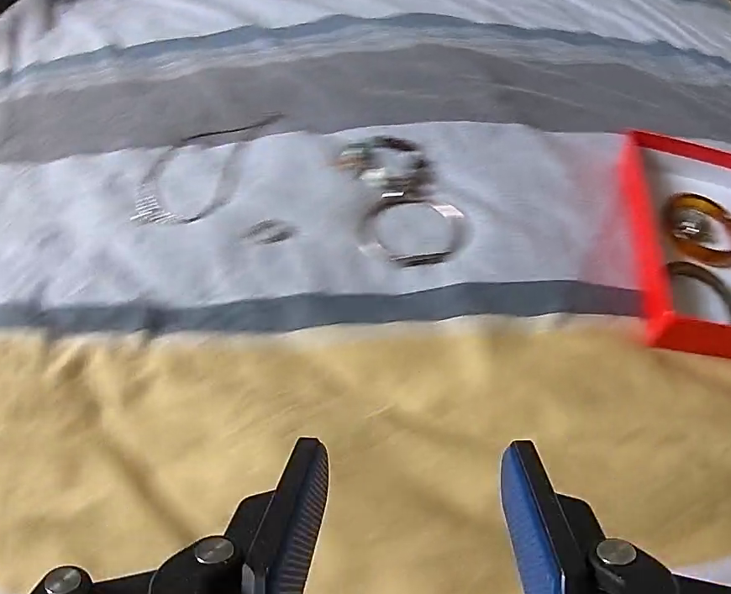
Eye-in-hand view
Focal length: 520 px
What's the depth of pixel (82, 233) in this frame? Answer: Pixel (82, 233) appears at a camera distance of 36.4 centimeters.
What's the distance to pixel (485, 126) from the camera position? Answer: The picture puts pixel (485, 126) at a depth of 42.9 centimeters.
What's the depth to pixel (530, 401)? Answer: The picture puts pixel (530, 401) at a depth of 27.1 centimeters.
